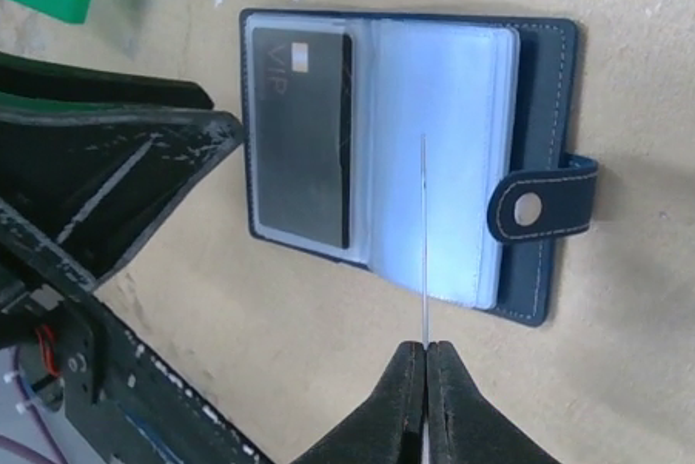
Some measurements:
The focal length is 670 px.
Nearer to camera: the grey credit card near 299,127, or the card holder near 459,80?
the card holder
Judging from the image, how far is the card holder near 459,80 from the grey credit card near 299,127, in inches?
3.2 in
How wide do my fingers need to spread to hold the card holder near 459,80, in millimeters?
99 mm
